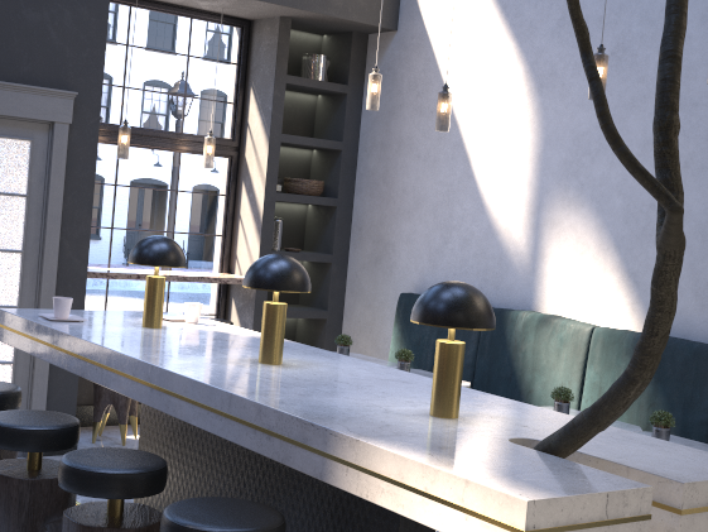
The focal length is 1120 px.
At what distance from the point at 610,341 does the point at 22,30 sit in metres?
3.83

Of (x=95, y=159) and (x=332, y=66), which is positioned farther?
(x=332, y=66)

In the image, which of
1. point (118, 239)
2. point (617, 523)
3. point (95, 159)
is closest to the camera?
point (617, 523)

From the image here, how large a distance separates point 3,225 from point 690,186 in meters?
3.92

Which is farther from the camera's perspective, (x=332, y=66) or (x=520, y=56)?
(x=332, y=66)

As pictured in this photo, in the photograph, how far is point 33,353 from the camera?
4883mm

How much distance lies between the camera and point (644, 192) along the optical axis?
249 inches

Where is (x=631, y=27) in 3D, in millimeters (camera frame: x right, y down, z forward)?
(1598, -1373, 6434)

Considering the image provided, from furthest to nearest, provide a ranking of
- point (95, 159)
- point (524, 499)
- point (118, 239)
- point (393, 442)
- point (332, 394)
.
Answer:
point (118, 239) → point (95, 159) → point (332, 394) → point (393, 442) → point (524, 499)

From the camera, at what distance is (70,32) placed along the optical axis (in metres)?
6.69

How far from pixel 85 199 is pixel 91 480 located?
345 cm

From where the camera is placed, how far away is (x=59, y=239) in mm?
6779

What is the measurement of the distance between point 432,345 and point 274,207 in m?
1.59

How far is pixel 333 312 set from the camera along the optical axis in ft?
27.9

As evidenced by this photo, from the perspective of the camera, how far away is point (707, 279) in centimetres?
596

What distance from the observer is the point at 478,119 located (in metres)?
7.43

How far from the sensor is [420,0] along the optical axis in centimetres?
797

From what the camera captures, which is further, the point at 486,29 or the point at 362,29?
the point at 362,29

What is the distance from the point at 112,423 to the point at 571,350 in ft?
11.0

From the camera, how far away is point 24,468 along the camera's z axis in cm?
439

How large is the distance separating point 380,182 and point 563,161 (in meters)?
1.80

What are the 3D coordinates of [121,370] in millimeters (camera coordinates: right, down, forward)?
(-866, 390, 4170)

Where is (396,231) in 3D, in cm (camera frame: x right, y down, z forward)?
(31, -25, 807)
